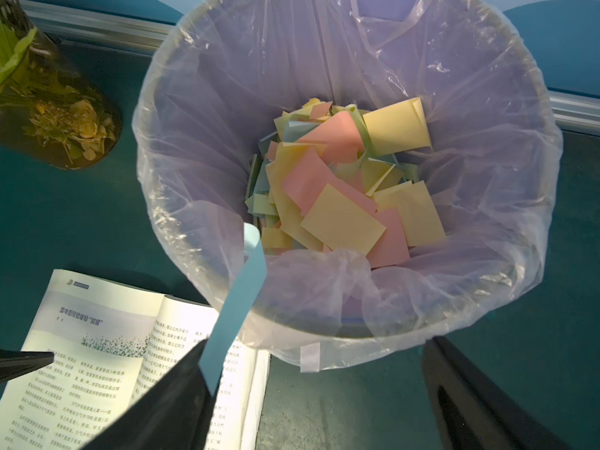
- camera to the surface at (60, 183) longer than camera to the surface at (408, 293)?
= Yep.
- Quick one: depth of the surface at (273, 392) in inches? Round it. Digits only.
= 14
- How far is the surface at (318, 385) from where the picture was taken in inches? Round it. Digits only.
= 14
